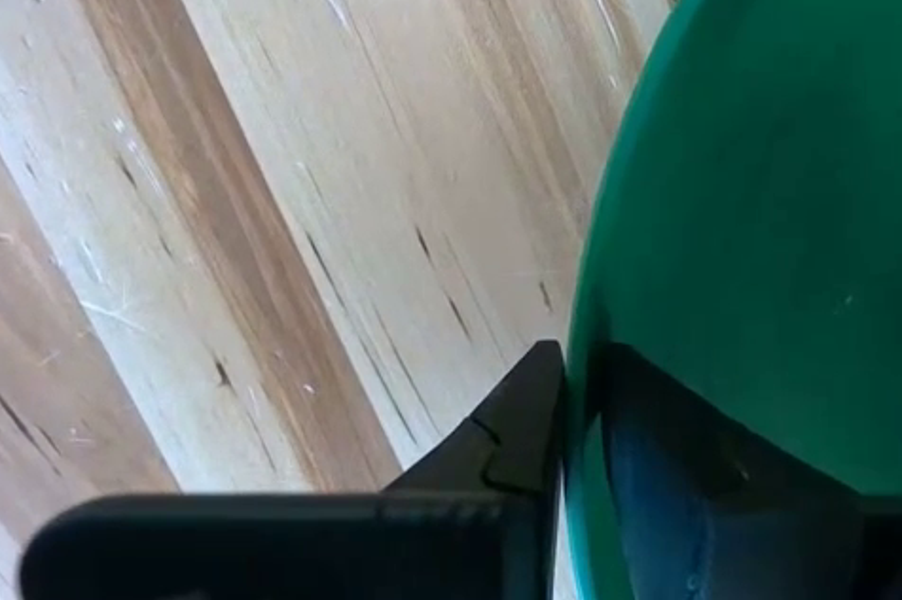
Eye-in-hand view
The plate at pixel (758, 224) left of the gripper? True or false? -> false
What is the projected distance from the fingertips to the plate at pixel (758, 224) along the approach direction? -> Roughly 0.017 m.
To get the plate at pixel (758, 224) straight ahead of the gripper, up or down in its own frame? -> Up.
